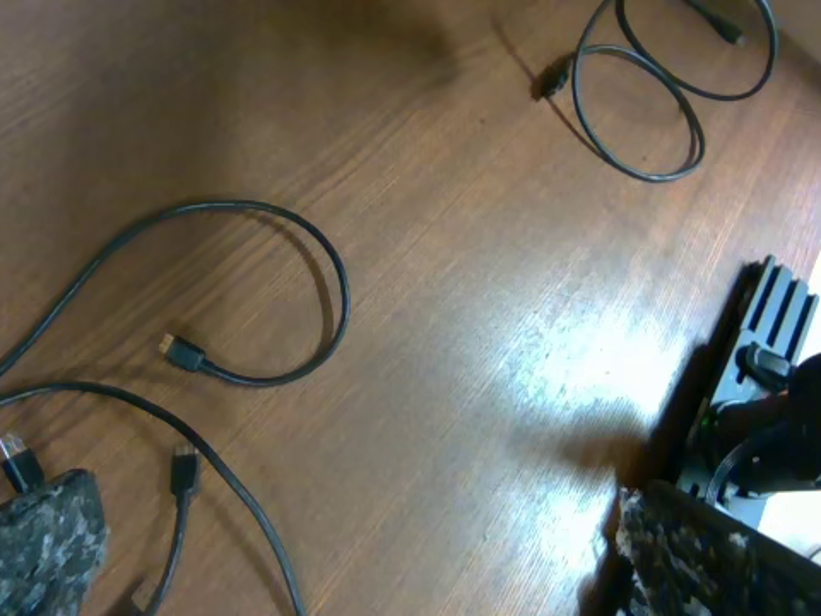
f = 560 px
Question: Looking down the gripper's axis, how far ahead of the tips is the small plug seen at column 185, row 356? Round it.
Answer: 9 in or so.

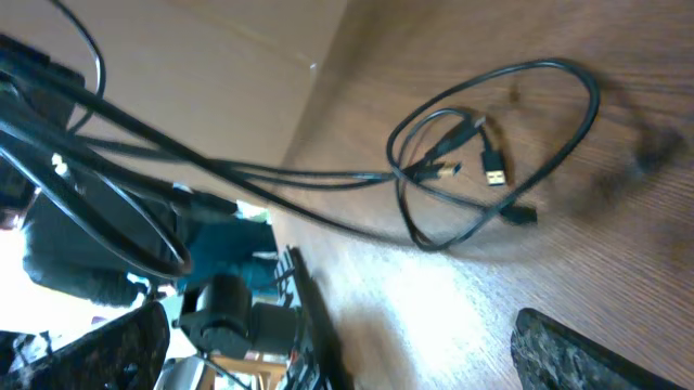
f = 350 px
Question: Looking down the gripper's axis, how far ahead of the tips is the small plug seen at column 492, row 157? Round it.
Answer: 8 in or so.

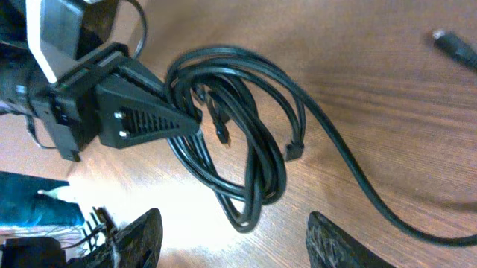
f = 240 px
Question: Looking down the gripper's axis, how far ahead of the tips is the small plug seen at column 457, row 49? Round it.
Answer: 6 in or so.

